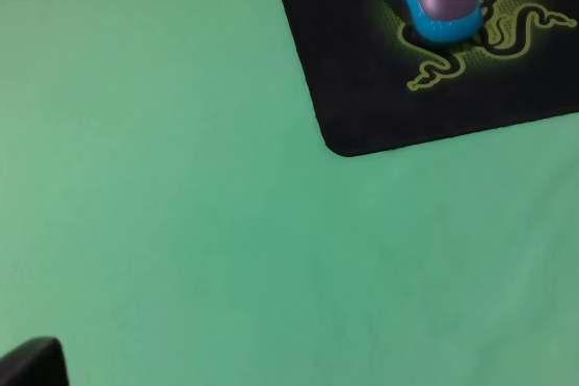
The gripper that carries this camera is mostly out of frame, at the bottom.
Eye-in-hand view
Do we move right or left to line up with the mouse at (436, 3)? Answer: To grasp the mouse at (436, 3), the jaws have to slide right.
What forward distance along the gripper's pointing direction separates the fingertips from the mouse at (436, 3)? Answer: In the gripper's forward direction, the gap from the tips to the mouse at (436, 3) measures 0.402 m.
